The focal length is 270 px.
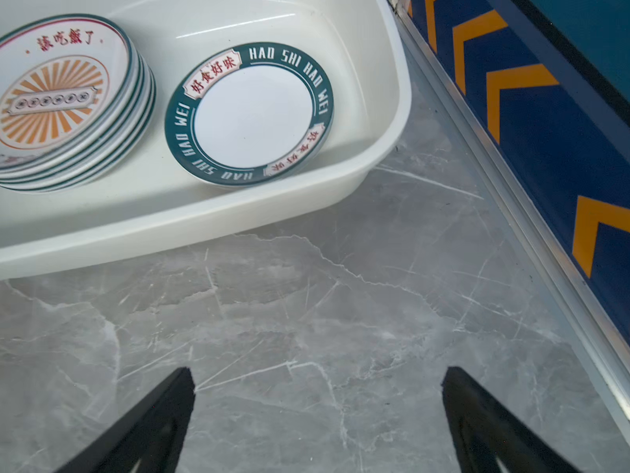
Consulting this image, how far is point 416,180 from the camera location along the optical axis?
0.270 metres

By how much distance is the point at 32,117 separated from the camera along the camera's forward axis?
28.2 cm

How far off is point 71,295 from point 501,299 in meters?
0.400

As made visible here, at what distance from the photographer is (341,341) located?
0.229m

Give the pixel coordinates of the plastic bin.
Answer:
(152, 245)

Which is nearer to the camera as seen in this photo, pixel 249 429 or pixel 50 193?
pixel 249 429

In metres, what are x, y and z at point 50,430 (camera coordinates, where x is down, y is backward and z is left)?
(0.150, -0.226, 0.220)

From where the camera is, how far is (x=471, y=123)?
346 millimetres

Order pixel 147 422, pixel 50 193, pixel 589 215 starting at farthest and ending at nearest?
pixel 50 193, pixel 589 215, pixel 147 422

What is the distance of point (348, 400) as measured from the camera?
215mm

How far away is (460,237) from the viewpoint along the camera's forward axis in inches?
9.76

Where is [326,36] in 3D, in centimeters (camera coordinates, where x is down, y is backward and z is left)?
(-23.9, -33.1, -1.5)

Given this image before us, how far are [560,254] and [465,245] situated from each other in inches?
4.82

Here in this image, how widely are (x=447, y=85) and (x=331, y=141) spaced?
0.699 feet

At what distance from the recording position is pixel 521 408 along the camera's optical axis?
204 millimetres

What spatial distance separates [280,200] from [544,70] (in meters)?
0.281

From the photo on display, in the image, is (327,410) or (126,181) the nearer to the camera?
(327,410)

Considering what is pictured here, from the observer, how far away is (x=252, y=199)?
0.175 meters
